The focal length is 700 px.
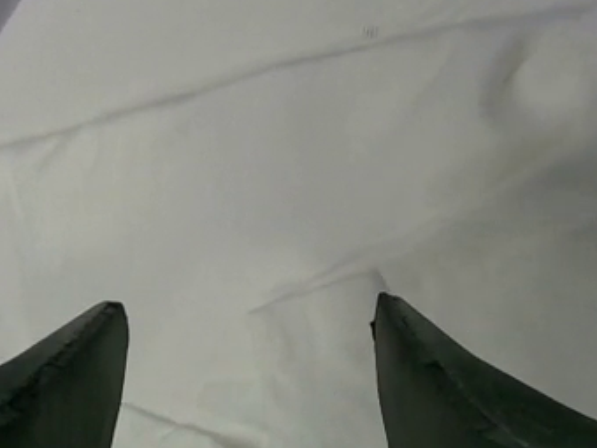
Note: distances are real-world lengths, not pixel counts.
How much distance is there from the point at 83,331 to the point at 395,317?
57 mm

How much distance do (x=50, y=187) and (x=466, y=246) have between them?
241mm

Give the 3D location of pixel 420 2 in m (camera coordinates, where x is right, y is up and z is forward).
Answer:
(0.035, 0.064, 0.202)

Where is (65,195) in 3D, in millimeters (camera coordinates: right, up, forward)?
(-119, 14, 350)

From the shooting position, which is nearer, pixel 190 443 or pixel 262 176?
pixel 262 176

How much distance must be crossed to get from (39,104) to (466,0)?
25.0 cm

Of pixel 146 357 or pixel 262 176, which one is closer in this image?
pixel 262 176

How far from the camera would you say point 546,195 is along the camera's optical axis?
0.180 meters

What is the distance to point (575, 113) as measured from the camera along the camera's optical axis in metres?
0.173

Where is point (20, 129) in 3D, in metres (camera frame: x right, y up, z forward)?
(-0.155, 0.053, 0.380)

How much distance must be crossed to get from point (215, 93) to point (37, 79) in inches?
5.75

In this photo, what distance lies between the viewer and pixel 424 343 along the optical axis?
0.375 feet

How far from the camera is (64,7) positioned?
1.094 feet

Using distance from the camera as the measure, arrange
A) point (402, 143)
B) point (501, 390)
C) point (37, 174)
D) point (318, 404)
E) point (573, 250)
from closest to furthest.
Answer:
point (501, 390)
point (573, 250)
point (402, 143)
point (318, 404)
point (37, 174)

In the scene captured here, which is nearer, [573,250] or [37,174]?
[573,250]

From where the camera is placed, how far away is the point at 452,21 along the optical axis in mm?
195

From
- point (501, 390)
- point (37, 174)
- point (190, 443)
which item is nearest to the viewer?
point (501, 390)

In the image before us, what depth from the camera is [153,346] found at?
1.030ft

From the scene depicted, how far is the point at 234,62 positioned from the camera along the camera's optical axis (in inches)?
10.11

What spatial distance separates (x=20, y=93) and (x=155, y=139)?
0.425 ft

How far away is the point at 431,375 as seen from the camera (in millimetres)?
100

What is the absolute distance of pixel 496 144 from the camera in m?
0.188

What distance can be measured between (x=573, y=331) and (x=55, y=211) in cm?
27.0
